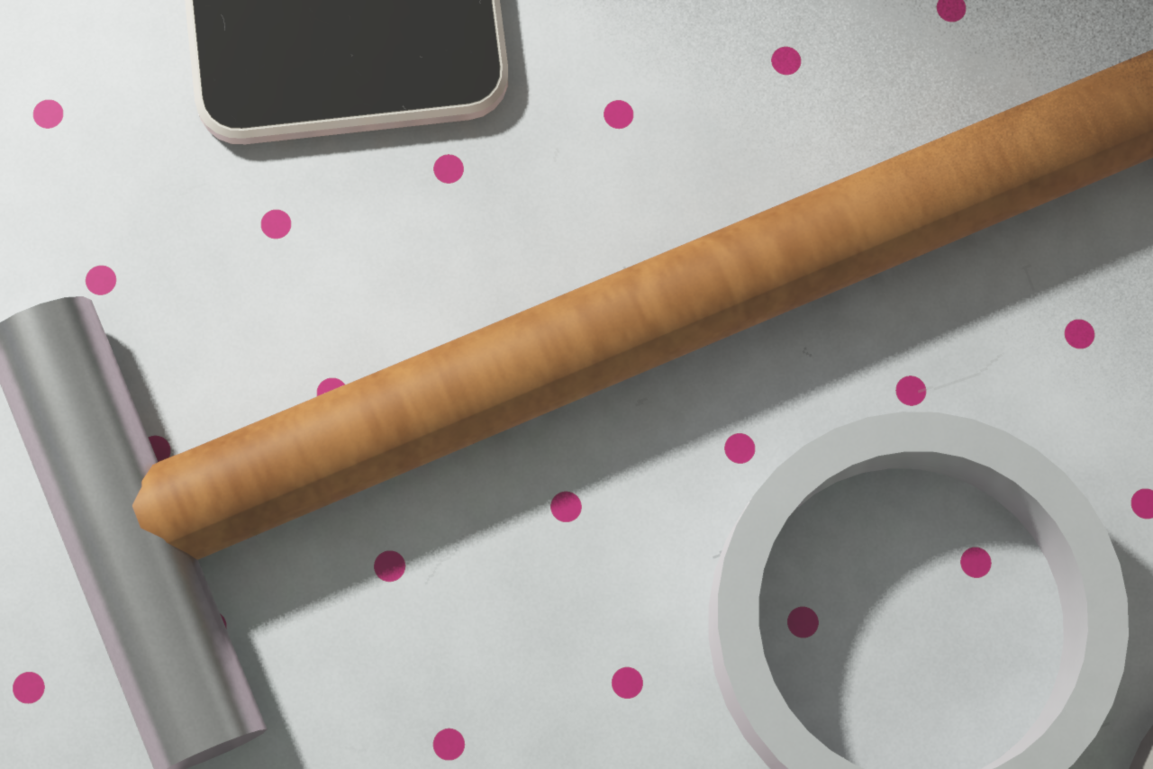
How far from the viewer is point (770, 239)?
0.570 m

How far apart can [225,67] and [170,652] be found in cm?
14.6

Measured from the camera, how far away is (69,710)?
0.567 m

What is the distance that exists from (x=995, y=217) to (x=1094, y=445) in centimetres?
6.1

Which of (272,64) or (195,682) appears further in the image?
(272,64)

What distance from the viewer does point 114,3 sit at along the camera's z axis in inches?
23.70

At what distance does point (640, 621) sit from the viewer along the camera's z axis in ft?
1.889

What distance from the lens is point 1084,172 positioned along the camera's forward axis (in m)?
0.582

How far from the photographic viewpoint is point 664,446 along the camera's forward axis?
58.5 cm

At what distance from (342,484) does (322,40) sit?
11.3cm

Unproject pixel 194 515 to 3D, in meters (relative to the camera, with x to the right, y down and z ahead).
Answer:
(-0.087, 0.030, 0.552)

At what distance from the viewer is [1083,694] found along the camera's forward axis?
0.552 meters

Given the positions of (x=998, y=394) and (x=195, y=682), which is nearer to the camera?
(x=195, y=682)

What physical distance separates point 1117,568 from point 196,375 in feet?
0.730

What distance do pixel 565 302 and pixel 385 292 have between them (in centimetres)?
4.9

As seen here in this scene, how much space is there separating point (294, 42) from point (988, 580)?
0.213 meters

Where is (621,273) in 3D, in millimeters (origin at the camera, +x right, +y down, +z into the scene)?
(11, -26, 572)

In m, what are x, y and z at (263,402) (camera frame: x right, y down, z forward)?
(-0.075, 0.004, 0.583)

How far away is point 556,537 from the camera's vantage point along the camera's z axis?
22.80 inches

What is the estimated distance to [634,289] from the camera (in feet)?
1.859
